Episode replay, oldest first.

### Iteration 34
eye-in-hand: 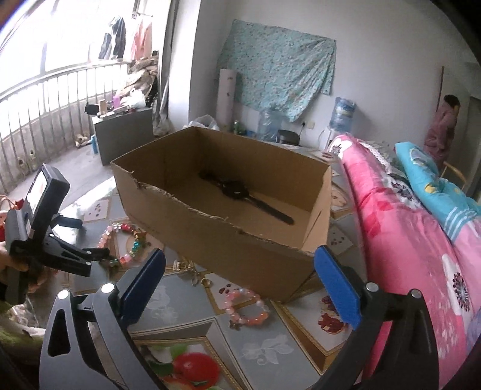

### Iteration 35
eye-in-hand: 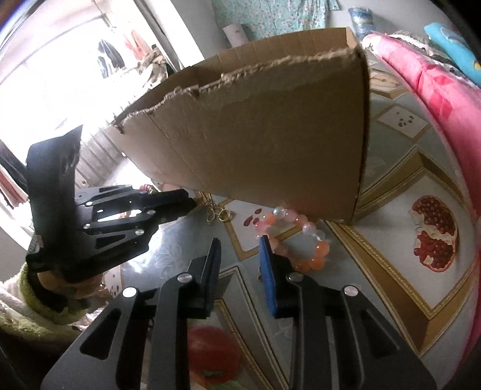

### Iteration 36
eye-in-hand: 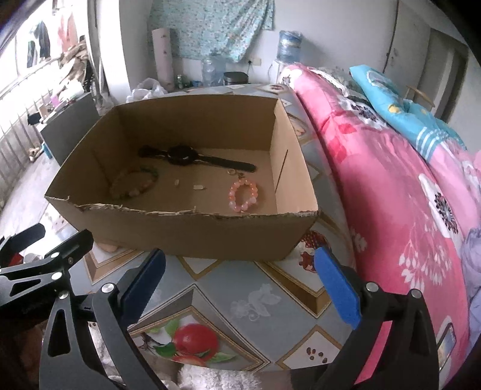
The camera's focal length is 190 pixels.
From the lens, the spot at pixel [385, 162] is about 0.305 m away.
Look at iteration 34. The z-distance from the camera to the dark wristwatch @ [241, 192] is 0.387 m.
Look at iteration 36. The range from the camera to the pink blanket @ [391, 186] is 0.261 m.
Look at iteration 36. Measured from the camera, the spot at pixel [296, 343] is 0.158 m away.
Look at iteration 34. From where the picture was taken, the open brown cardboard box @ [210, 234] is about 0.190 m away.
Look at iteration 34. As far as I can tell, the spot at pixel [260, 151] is 0.369 m from the camera.
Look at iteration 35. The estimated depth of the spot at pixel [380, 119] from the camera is 0.170 m.
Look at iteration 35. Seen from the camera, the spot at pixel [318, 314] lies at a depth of 0.055 m.
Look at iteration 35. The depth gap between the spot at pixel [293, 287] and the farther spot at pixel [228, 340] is 0.035 m.
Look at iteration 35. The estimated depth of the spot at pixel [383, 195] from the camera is 0.129 m.
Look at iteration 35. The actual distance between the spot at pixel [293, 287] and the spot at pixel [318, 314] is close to 0.020 m.
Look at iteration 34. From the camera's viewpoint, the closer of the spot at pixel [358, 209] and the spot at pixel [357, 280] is the spot at pixel [357, 280].
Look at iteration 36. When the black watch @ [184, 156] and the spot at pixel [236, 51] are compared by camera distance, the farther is the spot at pixel [236, 51].
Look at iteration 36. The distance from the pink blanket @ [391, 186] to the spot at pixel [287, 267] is 0.255 m.
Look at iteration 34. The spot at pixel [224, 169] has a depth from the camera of 0.420 m.
